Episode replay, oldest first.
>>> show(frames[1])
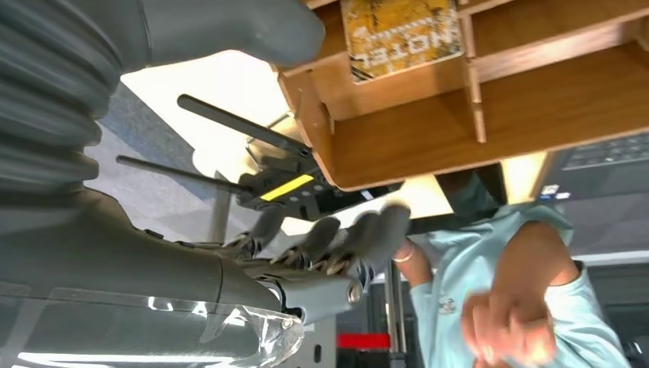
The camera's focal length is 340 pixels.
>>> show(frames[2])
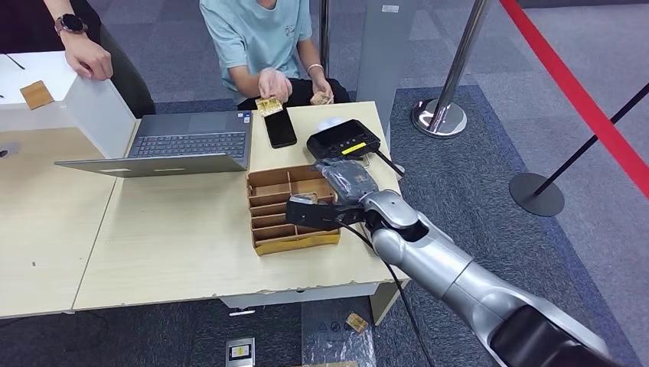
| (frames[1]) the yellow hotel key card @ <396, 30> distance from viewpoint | 166 mm |
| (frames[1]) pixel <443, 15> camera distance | 159 mm |
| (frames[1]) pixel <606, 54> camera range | 201 mm |
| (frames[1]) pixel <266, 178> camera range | 386 mm |
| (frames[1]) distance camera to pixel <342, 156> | 244 mm |
